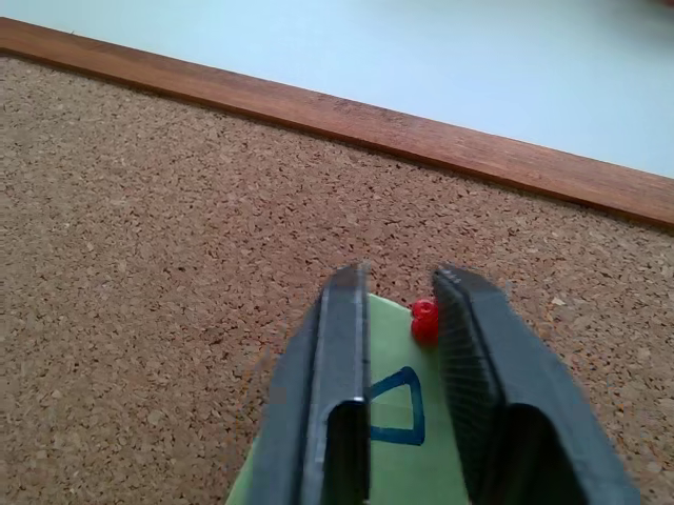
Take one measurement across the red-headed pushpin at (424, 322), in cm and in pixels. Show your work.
Actual size: about 1.1 cm
Endpoints: (424, 299), (424, 345)
Size in the image = 345 - 299 = 46 px
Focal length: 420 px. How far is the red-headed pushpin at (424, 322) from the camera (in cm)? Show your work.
Distance = focal length * actual size / size in the image = 420 * 1.1 / 46 = 10.0 cm
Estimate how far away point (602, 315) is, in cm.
10.6
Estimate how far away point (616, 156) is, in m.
0.142
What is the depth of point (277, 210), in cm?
12.5
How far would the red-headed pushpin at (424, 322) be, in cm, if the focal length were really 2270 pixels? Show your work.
Distance = focal length * actual size / size in the image = 2270 * 1.1 / 46 = 54.3 cm
